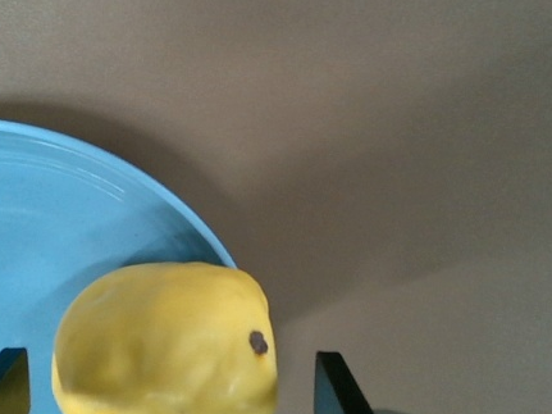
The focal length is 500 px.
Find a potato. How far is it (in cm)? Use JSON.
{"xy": [167, 363], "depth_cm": 13.6}
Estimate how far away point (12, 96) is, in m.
0.172
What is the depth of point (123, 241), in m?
0.187
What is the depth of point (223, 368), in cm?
13.6
